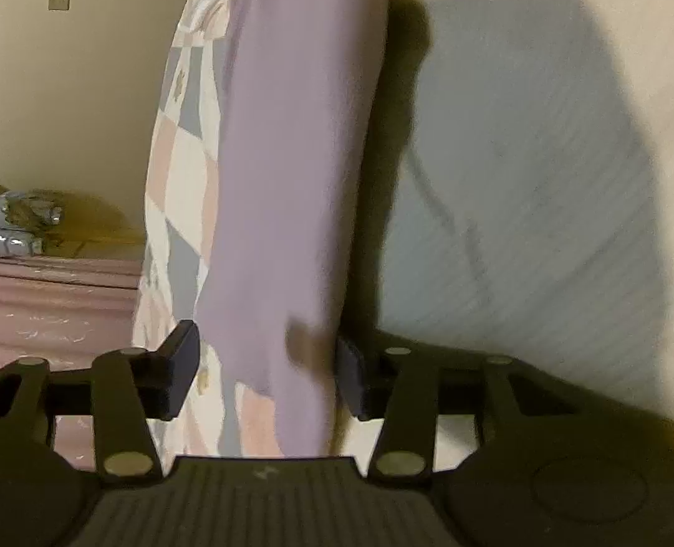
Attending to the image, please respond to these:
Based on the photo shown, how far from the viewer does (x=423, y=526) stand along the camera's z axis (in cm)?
5.4

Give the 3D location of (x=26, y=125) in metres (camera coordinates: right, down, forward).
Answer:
(-1.434, -0.667, 1.714)

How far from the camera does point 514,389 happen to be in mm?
86

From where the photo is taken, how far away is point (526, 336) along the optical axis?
0.091 meters

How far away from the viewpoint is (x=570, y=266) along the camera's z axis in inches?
3.17

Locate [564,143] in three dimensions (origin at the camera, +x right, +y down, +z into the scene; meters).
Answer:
(0.045, -0.024, 0.080)

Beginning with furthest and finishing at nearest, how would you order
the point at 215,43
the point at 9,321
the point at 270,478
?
the point at 9,321 → the point at 215,43 → the point at 270,478

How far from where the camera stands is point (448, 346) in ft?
0.371

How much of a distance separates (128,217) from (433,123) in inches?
99.76

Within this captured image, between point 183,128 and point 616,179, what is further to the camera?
point 183,128

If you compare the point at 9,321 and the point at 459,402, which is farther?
the point at 9,321

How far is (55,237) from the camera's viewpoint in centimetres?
200.2

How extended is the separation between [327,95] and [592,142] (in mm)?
80

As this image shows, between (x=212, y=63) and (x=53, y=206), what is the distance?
6.351ft

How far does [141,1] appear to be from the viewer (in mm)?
1461

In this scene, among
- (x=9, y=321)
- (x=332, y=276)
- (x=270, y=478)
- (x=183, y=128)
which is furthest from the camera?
(x=9, y=321)

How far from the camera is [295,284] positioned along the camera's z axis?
147 mm

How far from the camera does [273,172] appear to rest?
0.164m

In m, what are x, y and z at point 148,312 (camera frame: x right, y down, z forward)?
(-0.502, 0.113, 1.167)

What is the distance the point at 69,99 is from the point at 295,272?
6.822 ft

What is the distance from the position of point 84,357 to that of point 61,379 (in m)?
2.060

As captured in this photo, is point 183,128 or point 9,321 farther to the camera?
point 9,321

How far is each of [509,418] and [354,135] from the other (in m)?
0.085
